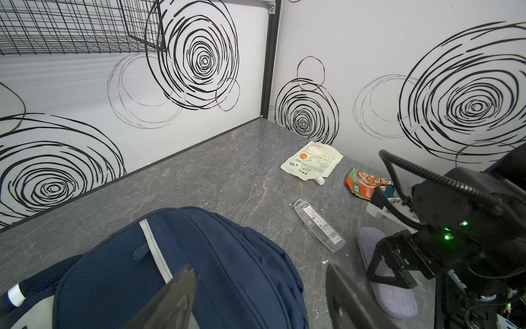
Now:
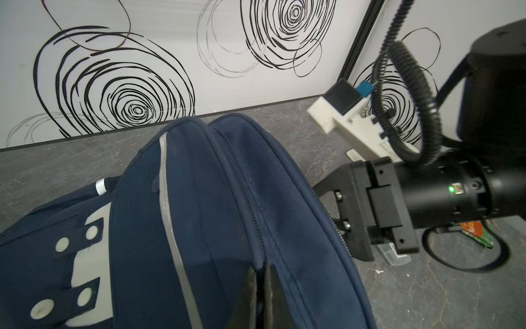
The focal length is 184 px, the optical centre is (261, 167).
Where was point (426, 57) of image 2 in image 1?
[318, 77]
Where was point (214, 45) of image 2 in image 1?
[131, 103]
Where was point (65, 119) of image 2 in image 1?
out of view
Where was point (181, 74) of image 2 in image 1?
[100, 138]
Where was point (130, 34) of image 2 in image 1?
[27, 115]
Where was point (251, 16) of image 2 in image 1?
[163, 72]
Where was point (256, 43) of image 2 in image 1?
[175, 93]
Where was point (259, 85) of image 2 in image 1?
[189, 127]
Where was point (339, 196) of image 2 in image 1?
moved
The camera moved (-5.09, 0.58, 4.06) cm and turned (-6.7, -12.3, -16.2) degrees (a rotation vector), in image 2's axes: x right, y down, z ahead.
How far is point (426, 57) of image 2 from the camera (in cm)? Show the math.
In image 1: (318, 77)
Lens distortion: small, but non-square pixels can throw off triangulation
Depth ≈ 55.6 cm
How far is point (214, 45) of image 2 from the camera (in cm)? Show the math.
In image 1: (131, 103)
Lens distortion: small, but non-square pixels can throw off triangulation
Depth ≈ 48.3 cm
